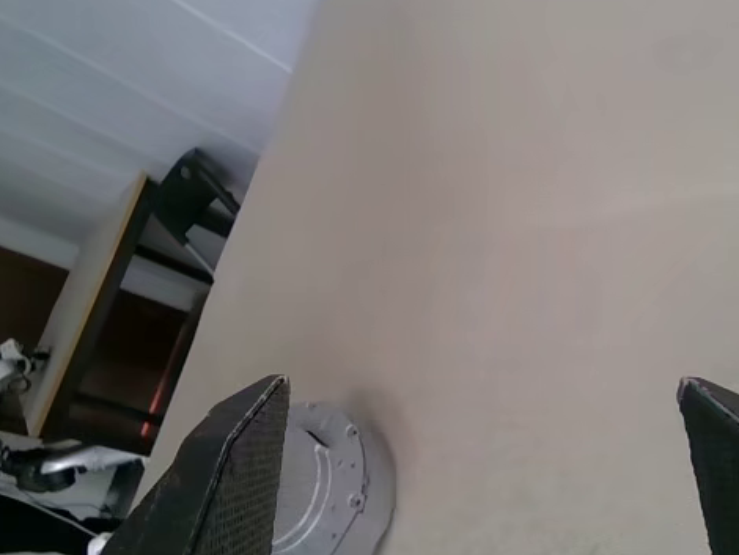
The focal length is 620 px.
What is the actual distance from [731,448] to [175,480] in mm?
75

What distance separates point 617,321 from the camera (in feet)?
0.819

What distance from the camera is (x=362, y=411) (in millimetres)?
372

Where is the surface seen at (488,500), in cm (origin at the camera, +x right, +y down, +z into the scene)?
(5.2, 9.9, 26.8)

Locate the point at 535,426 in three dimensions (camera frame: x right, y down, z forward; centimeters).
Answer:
(7.2, 6.5, 26.3)

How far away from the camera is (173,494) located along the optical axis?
73 mm

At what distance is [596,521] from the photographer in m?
0.221

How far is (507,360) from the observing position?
294 millimetres

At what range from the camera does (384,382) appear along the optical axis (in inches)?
14.35

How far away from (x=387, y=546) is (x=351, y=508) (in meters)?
0.026

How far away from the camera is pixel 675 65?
0.279m

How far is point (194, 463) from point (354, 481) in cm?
24.8

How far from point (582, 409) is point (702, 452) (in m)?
0.162

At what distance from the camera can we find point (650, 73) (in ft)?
0.954

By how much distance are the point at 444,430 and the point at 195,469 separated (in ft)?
0.796

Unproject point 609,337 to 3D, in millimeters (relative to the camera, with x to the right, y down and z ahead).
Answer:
(99, 24, 250)

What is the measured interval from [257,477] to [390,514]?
0.812 feet

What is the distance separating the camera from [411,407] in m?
0.334
